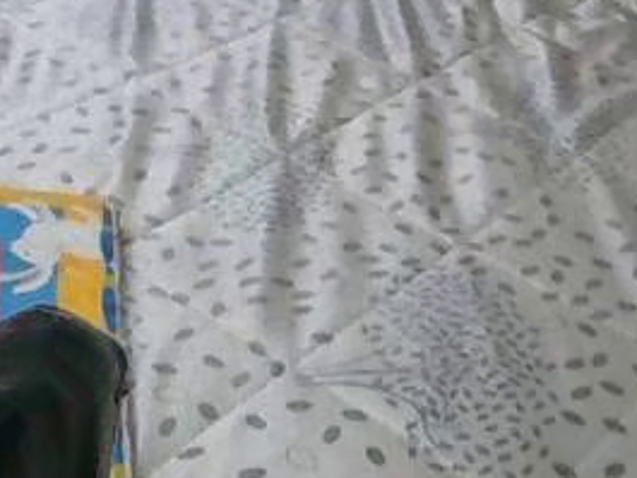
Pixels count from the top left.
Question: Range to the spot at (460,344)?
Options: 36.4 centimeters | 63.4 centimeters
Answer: 36.4 centimeters

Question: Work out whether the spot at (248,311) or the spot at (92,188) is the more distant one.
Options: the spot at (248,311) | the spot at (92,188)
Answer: the spot at (92,188)

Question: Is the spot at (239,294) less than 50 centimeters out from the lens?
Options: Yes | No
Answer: Yes

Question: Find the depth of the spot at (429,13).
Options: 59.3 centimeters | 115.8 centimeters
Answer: 59.3 centimeters

